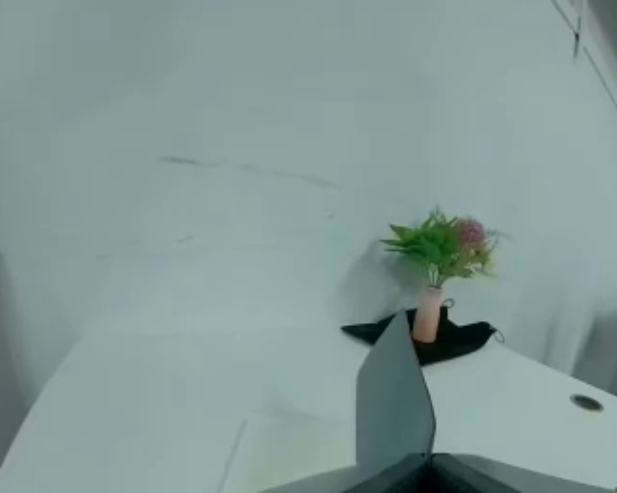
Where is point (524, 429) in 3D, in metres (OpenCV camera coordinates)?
(0.267, 0.234, 0.249)

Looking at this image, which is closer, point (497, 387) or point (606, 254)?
point (497, 387)

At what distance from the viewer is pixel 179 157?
0.512 m

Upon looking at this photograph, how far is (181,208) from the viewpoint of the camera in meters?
0.523

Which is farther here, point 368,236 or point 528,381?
point 368,236

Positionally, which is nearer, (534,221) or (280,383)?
(280,383)

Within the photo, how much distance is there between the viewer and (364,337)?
0.567 m

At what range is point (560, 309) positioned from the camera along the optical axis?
105.6 centimetres

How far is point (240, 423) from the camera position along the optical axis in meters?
0.295

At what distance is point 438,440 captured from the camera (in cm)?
25.1

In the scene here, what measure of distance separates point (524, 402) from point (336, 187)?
53.9 cm

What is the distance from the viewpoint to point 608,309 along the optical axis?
1352 mm

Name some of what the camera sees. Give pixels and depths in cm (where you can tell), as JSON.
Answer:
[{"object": "cover", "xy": [395, 396]}, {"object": "page", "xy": [286, 448], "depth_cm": 25.3}]

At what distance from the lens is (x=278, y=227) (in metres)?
0.582

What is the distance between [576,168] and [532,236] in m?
0.487

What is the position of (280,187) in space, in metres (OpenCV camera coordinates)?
(-0.053, -0.110, 0.575)

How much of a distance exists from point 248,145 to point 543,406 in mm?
673

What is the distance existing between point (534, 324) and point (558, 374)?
28.56 inches
